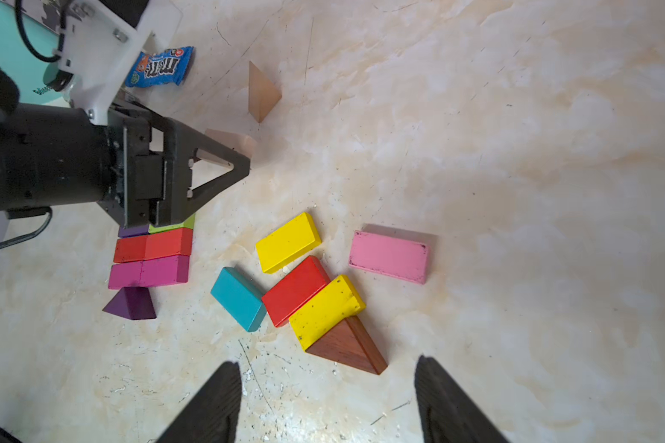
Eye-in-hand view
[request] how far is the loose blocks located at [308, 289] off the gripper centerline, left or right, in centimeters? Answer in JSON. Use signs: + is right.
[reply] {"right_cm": -1.8}
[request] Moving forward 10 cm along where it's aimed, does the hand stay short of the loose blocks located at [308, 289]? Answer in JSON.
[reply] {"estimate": true}
